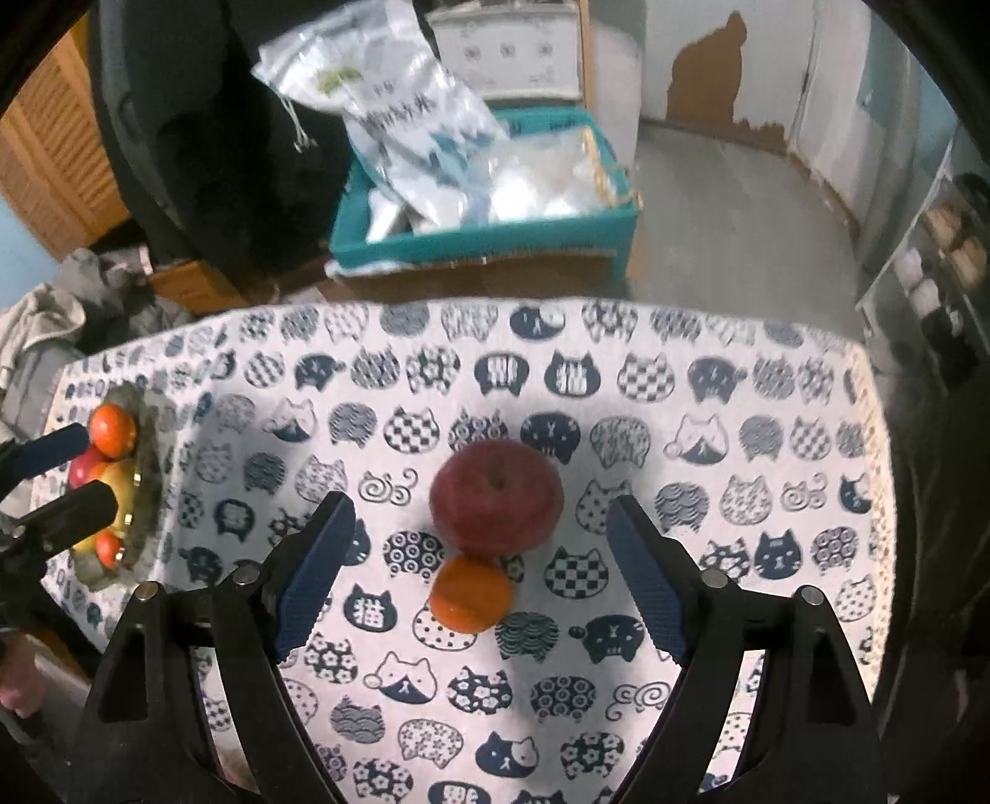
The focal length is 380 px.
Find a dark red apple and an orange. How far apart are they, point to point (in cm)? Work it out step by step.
Dark red apple: at (496, 498), depth ≈ 19.1 cm
Orange: at (472, 590), depth ≈ 19.2 cm
Difference across the image ≈ 5.6 cm
Depth difference = 19.2 - 19.1 = 0.1 cm
Total distance = √(difference across the image² + depth difference²) = √(5.6² + 0.1²) = 5.6 cm
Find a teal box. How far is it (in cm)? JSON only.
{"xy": [610, 230], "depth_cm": 37.0}
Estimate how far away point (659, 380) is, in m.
0.247
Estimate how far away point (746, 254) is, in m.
0.752
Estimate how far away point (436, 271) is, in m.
0.423
